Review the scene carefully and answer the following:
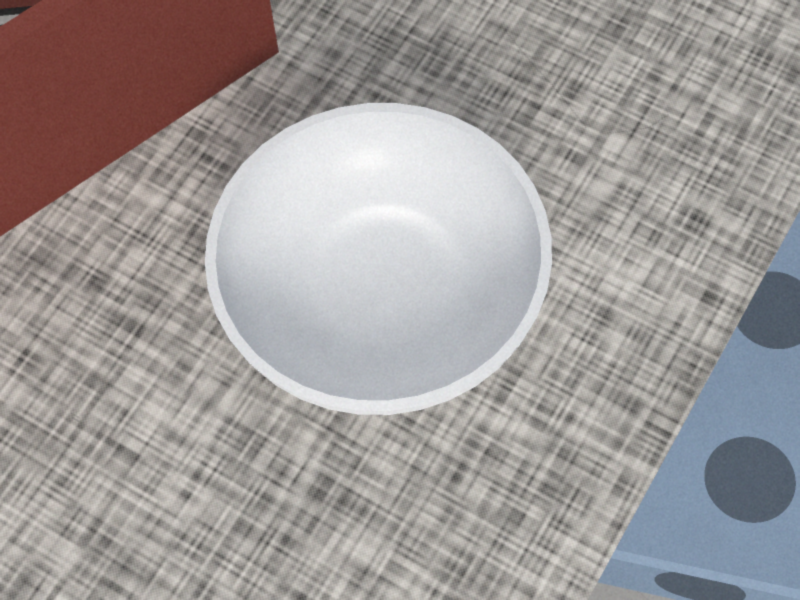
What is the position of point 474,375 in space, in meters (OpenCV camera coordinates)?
(0.020, 0.020, 0.412)

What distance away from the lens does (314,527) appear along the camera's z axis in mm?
423

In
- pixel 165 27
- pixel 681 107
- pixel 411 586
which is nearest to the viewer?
pixel 411 586

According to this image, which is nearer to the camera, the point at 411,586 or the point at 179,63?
the point at 411,586

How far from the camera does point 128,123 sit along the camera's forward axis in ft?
1.528

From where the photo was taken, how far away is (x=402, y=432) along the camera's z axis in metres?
0.434

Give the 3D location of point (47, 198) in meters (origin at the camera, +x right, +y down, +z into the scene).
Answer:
(-0.107, -0.031, 0.467)

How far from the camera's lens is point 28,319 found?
45.3 cm

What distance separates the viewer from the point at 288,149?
0.449 meters

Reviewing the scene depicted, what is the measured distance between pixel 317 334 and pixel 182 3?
4.01 inches

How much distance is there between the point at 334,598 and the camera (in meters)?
0.414

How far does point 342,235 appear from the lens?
457 millimetres

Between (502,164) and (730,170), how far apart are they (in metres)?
0.075

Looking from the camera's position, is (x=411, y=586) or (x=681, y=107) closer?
(x=411, y=586)

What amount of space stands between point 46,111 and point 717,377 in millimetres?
204

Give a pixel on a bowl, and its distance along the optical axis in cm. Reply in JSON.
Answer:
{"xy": [378, 258], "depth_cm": 45.4}

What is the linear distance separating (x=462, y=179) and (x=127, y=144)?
105mm

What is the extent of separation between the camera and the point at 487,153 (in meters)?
0.445
